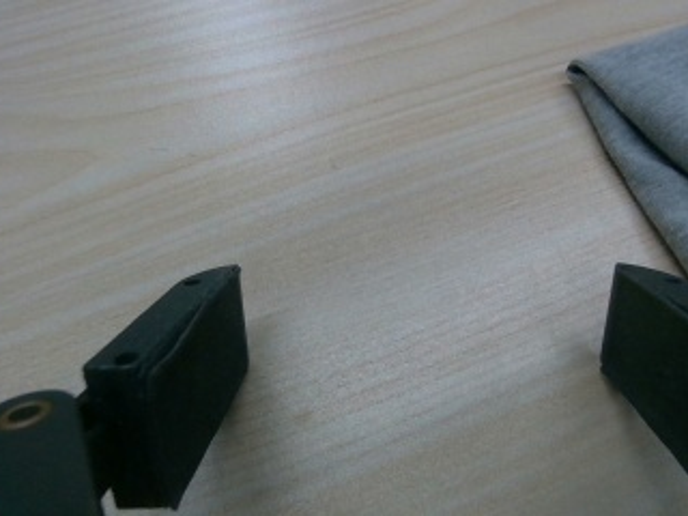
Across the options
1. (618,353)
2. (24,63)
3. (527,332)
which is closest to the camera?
(618,353)

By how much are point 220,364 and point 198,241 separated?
0.163ft

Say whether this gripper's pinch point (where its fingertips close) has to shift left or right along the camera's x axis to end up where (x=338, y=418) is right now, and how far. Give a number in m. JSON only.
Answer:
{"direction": "left", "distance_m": 0.022}

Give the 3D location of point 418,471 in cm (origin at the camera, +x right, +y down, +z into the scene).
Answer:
(1.5, 4.2, 9.1)

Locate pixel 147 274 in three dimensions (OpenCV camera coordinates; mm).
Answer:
(-47, 4, 118)

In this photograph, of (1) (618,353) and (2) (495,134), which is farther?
(2) (495,134)

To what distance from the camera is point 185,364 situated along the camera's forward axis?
0.224 feet

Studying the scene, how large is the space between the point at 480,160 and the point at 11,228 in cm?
12.5

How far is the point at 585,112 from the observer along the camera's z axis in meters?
0.133

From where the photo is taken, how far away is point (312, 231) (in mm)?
120

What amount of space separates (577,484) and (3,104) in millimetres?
185

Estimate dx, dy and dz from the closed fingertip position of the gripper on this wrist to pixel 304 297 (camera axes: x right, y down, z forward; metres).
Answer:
(-0.030, 0.003, 0.000)

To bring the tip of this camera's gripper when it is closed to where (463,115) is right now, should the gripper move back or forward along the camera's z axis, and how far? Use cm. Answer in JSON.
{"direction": "forward", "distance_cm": 2.5}

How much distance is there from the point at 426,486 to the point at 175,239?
8.3 centimetres

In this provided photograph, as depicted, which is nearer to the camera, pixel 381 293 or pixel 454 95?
pixel 381 293

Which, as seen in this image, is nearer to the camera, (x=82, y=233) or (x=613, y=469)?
(x=613, y=469)

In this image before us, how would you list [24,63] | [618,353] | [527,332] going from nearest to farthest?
1. [618,353]
2. [527,332]
3. [24,63]

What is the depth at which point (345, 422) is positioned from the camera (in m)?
0.097

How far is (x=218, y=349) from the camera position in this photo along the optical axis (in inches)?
3.10

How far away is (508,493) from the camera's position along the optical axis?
8.8 centimetres

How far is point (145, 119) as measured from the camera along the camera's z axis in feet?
0.469

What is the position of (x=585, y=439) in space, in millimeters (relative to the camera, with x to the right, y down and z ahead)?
(50, 37, 91)

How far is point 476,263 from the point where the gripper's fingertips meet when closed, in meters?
0.013

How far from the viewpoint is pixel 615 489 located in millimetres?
86

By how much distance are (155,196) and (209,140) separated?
0.88 inches

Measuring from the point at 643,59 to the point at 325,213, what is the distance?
101 millimetres

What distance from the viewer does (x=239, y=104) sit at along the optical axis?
0.471ft
